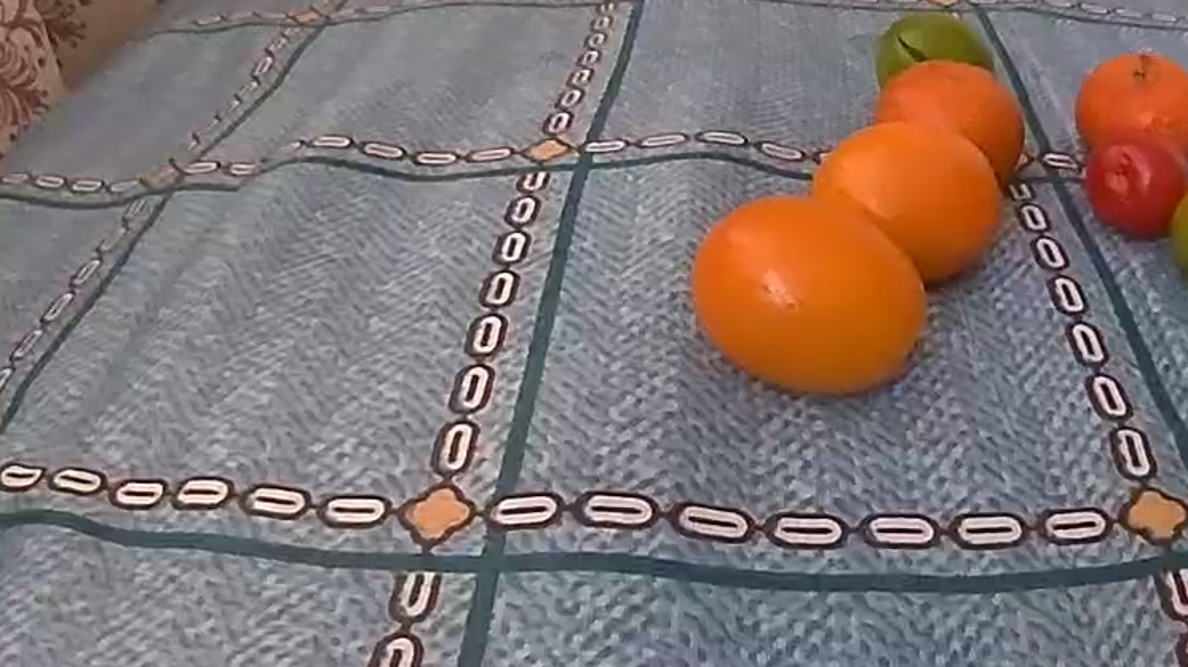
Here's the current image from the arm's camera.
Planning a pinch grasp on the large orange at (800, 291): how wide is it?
roughly 4.3 centimeters
